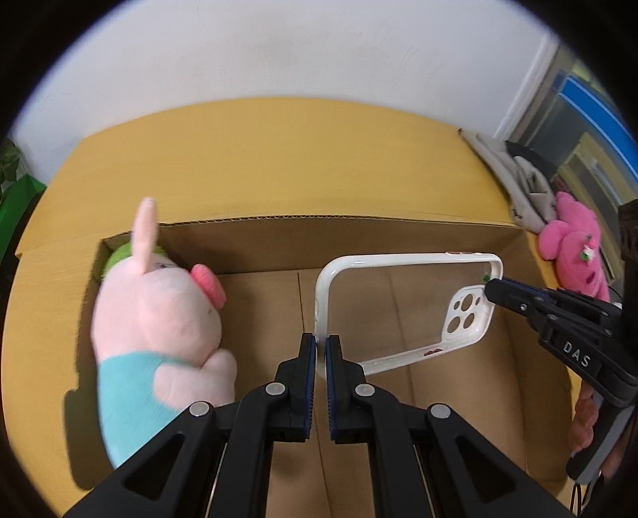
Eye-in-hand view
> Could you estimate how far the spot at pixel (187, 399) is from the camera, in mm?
101 mm.
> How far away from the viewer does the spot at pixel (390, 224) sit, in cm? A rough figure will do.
20 cm.
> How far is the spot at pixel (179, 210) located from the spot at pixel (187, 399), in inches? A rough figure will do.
10 in.
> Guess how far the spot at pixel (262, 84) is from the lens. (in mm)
434 mm.
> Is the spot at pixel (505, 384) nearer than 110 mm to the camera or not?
No.
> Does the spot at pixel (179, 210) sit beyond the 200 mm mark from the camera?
Yes.
